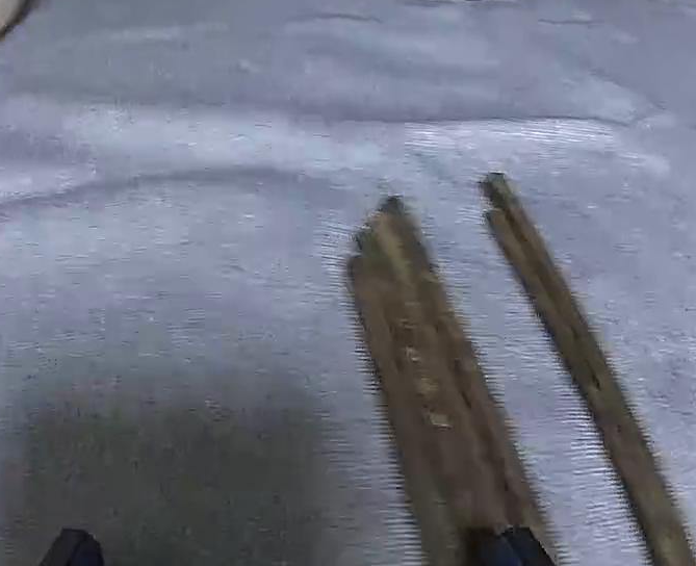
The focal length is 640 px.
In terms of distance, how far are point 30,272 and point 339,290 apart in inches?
3.58

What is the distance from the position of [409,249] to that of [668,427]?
0.090 meters

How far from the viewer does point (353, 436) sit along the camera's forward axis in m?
0.145

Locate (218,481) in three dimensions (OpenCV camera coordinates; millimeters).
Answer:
(-28, 44, 134)

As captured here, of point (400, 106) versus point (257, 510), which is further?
point (400, 106)

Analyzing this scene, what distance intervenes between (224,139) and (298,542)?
14.5 centimetres

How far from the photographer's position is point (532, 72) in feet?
0.920

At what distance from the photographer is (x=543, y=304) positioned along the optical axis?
0.179 meters

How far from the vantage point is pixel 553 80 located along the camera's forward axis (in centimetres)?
27.8

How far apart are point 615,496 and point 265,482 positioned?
8.4cm

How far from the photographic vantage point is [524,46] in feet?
0.989

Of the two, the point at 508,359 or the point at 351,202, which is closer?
the point at 508,359

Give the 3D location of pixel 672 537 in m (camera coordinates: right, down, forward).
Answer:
(0.080, 0.058, 0.131)

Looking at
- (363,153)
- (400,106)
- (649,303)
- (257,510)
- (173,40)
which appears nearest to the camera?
(257,510)

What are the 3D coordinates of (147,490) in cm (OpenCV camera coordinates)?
(-4.4, 4.5, 13.1)

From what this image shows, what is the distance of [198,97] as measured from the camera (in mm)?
240

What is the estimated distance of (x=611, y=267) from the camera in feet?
0.636

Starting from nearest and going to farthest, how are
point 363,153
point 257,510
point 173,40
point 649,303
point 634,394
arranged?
point 257,510 → point 634,394 → point 649,303 → point 363,153 → point 173,40

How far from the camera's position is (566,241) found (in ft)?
0.656

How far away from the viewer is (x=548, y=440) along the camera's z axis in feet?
0.488

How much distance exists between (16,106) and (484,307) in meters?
0.201

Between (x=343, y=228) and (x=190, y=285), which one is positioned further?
(x=343, y=228)

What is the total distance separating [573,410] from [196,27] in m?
0.242
